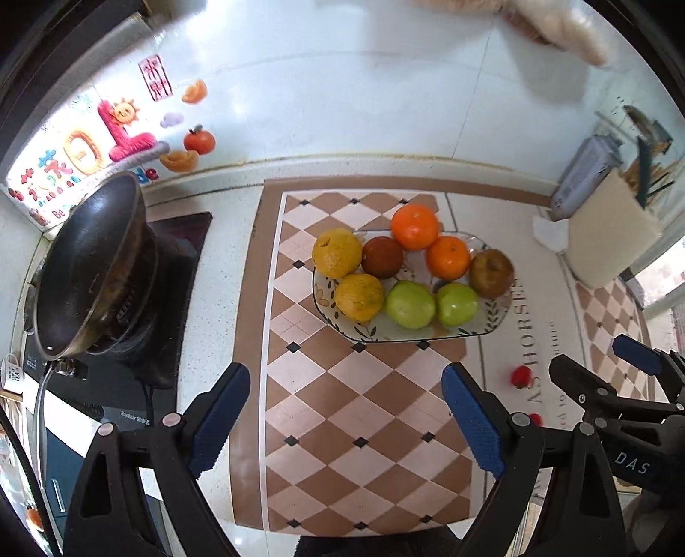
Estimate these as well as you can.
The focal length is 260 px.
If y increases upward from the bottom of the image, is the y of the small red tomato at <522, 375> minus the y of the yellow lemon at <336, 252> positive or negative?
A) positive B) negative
B

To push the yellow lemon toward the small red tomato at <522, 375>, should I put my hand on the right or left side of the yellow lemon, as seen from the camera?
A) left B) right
A

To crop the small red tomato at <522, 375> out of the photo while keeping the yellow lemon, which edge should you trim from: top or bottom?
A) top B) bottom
B

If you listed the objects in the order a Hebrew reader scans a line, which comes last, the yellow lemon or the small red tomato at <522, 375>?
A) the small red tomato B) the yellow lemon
B

